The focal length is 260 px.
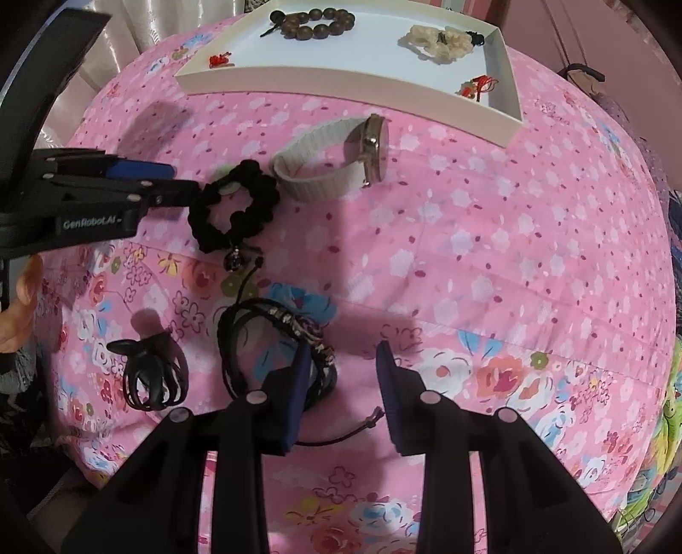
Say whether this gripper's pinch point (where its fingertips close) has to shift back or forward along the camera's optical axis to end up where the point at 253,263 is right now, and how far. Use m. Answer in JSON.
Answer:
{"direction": "forward", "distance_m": 0.024}

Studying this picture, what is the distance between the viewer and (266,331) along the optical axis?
0.477 ft

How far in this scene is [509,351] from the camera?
134mm

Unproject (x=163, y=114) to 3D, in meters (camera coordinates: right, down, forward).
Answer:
(-0.202, -0.187, 0.200)

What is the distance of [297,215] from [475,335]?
0.131m

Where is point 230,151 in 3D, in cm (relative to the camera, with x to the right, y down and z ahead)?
(-8.8, -10.1, 17.7)

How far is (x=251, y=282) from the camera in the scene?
0.152 m

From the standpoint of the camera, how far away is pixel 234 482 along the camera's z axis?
0.042 metres

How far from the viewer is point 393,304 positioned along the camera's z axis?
146 mm

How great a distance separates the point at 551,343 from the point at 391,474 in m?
0.134

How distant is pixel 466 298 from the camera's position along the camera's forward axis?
0.471 ft

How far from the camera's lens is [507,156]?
0.533 ft

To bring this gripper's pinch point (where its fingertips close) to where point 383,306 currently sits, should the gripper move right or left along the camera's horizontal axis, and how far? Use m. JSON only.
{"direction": "right", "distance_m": 0.022}

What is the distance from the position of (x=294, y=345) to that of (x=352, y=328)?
3.4 cm

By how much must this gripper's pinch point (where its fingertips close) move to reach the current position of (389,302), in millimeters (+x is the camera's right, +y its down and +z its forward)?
(26, -24, 17)

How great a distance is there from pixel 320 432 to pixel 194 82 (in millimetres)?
327

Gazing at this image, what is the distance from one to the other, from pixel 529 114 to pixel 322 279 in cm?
25.3

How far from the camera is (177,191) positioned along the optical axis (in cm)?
13.3

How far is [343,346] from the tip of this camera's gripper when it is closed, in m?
0.013

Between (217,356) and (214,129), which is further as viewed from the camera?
(214,129)

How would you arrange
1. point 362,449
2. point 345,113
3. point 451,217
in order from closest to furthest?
point 362,449 < point 451,217 < point 345,113

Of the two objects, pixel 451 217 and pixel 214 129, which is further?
pixel 214 129

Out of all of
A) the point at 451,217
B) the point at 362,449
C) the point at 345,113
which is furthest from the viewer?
the point at 345,113

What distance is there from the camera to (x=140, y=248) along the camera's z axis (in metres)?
0.164

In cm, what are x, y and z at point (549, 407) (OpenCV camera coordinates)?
(14.3, 8.7, 12.1)

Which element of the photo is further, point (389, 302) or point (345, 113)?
point (345, 113)

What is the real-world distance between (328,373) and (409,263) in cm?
7.8
